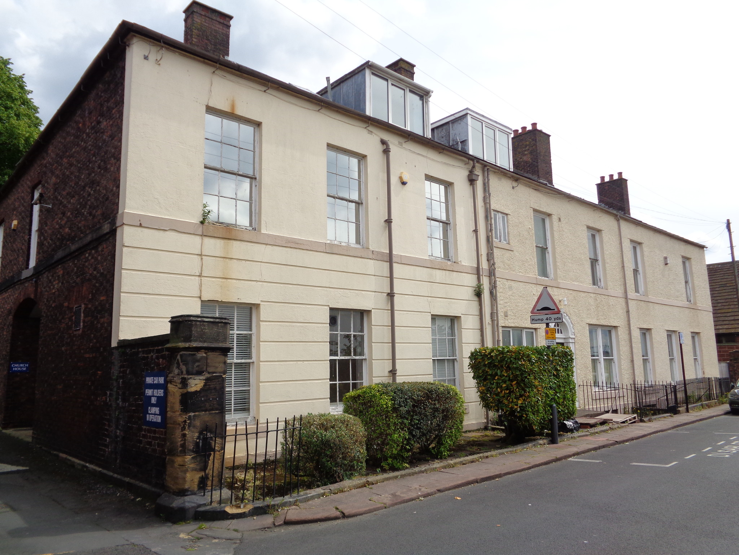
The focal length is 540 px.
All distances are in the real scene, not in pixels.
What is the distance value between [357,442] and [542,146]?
46.4ft

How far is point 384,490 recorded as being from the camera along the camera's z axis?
7.78 metres

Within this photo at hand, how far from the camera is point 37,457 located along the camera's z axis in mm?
10680

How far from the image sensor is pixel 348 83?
14.8m

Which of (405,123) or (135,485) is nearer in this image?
(135,485)

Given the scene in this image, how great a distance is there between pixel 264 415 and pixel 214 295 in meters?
2.34

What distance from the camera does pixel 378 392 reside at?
9.12 m

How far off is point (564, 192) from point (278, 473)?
44.9ft

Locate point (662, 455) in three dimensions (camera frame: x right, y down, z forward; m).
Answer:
(5.66, 3.43, 10.51)

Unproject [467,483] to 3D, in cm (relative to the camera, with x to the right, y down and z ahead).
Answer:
(149, 314, 830)

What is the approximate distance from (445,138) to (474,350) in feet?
27.6

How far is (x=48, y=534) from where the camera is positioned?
6.12 metres

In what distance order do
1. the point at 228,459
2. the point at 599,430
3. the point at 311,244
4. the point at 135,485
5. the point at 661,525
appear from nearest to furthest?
1. the point at 661,525
2. the point at 135,485
3. the point at 228,459
4. the point at 311,244
5. the point at 599,430

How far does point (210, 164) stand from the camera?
33.0 ft

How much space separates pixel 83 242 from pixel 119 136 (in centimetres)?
216

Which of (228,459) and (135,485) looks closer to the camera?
(135,485)

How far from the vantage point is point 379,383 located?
9.50 m

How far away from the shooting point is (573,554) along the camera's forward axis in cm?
515

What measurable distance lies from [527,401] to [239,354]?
228 inches

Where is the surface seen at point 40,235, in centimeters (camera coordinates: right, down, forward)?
(-773, -100, 1275)

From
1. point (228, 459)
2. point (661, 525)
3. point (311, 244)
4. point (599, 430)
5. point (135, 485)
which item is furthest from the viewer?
point (599, 430)

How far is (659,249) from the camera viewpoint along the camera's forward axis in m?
23.1

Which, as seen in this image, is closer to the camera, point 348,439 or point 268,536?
point 268,536
